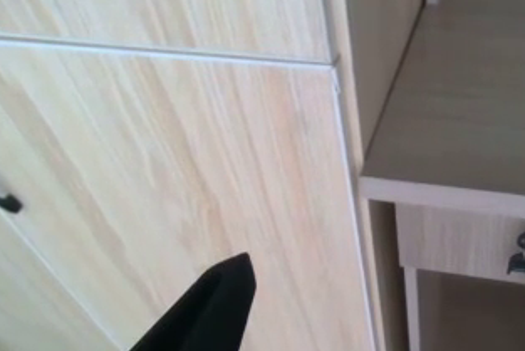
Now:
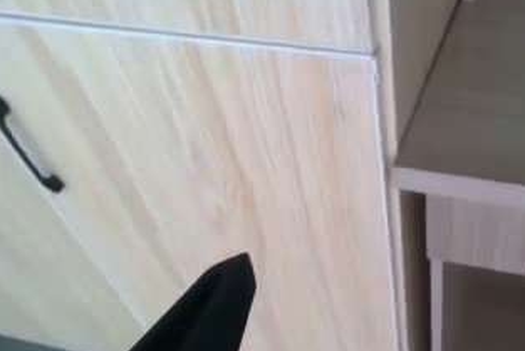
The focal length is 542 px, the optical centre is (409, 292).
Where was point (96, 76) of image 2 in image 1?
[48, 92]
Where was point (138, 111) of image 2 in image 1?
[94, 127]
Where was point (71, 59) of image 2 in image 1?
[20, 76]
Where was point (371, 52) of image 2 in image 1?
[330, 62]
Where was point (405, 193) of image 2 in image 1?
[373, 203]
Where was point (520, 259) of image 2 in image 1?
[493, 264]
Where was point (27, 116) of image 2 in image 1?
out of view
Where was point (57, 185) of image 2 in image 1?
[15, 205]
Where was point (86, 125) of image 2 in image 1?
[41, 142]
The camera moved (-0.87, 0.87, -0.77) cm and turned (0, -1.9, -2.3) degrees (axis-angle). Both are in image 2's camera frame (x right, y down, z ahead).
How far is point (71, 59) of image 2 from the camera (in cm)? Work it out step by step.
In image 1: (20, 76)
Lens distortion: too large to triangulate
Depth by eye ≈ 45.3 cm
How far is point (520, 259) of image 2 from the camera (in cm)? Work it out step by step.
In image 1: (493, 264)
Lens distortion: small
With the camera's turn undone = (493, 264) rotated by (0, 1.9, 2.3) degrees = (513, 268)
Parallax in y = 268 - 259 = 9 px, too small to triangulate
Depth by eye ≈ 52.8 cm
